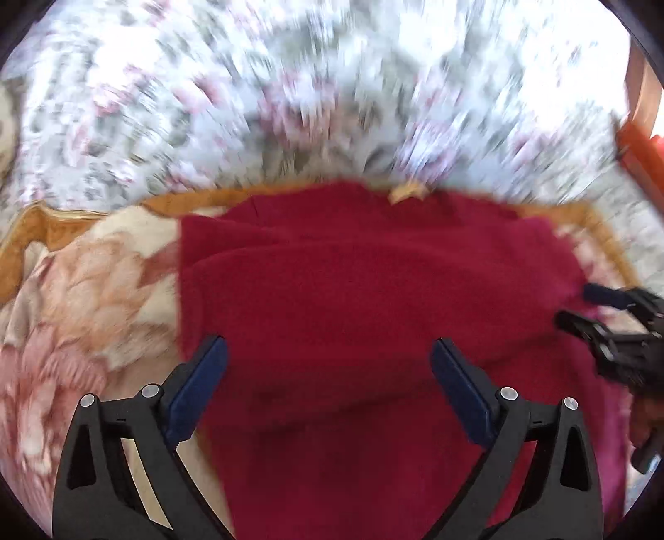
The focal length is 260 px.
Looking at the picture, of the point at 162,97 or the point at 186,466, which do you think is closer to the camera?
the point at 186,466

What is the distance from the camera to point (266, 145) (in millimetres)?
247

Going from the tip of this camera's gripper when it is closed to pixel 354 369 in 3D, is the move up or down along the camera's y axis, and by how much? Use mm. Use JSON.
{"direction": "down", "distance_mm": 20}

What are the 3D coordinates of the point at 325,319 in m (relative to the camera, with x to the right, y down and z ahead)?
(-0.002, 0.028, 0.152)

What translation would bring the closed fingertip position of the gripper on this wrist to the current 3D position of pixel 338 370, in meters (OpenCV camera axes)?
(0.006, 0.020, 0.005)

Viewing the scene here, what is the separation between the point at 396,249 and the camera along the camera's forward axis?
0.606 feet

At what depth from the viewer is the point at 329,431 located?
12.1cm

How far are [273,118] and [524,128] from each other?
0.353 meters

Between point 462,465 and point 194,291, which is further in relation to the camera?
point 194,291

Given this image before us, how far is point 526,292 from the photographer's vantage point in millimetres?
170

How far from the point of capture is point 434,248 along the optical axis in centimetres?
19.6

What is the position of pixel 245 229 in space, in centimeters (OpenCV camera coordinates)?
(-6.4, -3.2, 18.8)

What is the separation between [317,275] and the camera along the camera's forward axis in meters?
0.167

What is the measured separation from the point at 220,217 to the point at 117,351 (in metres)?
0.143

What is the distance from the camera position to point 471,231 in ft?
0.733

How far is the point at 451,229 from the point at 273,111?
0.713 feet

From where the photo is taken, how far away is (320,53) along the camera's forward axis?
0.200m

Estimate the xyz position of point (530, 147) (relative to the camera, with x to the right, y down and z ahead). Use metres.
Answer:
(0.308, -0.189, 0.264)

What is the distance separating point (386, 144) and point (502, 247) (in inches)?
6.61

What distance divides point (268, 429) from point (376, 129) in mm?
290

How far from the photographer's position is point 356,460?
0.362 ft

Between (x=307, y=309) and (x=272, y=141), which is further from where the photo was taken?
(x=272, y=141)

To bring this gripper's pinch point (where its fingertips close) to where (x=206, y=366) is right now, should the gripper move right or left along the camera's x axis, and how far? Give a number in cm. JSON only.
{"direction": "left", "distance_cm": 4.6}

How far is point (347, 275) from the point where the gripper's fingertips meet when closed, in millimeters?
52

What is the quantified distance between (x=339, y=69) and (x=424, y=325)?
26.0cm

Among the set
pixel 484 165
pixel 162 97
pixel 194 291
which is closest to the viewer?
pixel 194 291

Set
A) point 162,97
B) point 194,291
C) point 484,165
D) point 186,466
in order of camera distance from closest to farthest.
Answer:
point 186,466 < point 194,291 < point 162,97 < point 484,165
